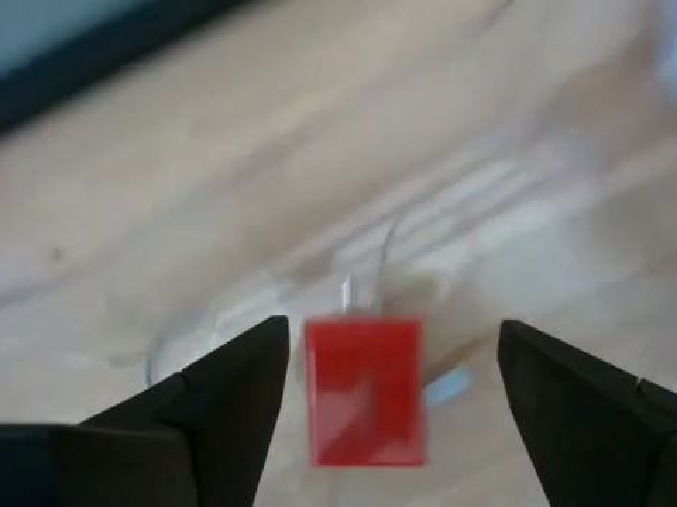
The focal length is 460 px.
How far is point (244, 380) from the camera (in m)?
0.075
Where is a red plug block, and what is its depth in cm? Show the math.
Pixel: (366, 407)
Edge pixels: (362, 316), (367, 466)
Apparent span = sqrt((367 - 362)^2 + (466 - 316)^2) = 150 px
True span ≈ 5.5 cm
Depth = focal length * true span / apparent span = 460 * 5.5 / 150 = 16.9 cm
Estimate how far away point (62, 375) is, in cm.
22.1
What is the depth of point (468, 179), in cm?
21.1
